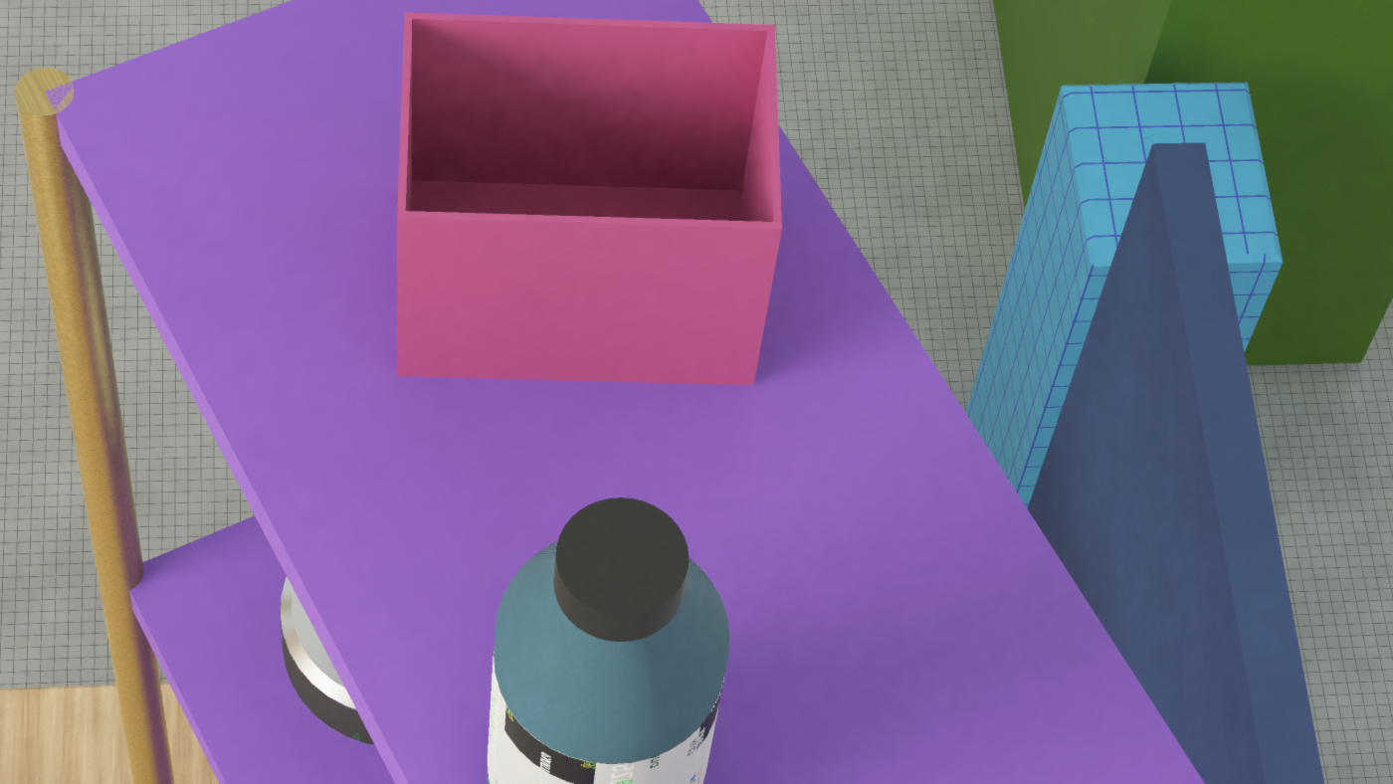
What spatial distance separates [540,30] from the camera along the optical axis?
880 millimetres

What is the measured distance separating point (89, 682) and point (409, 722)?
4.912 ft

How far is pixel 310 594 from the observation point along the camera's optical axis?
2.872 feet

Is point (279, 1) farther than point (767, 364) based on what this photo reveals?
Yes

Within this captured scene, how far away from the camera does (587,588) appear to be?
0.738 m

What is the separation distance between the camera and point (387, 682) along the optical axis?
86.4cm

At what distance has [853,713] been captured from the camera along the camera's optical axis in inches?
34.25

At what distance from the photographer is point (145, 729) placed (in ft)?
4.290

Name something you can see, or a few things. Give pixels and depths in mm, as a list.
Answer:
- bottle (608, 657): 751 mm

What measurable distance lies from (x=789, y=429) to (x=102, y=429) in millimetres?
293

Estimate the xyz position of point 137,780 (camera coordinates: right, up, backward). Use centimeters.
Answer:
(-22.8, -15.9, -135.3)

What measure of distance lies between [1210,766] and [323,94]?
42.0 cm

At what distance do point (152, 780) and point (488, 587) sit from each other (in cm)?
50.9

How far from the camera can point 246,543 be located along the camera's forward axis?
121.8 centimetres

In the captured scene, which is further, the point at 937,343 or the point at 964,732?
the point at 937,343

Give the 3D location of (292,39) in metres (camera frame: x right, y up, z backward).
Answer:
(-0.118, 0.103, -0.966)

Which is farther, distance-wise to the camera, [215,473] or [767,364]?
[215,473]

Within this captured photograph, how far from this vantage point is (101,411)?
1093 mm
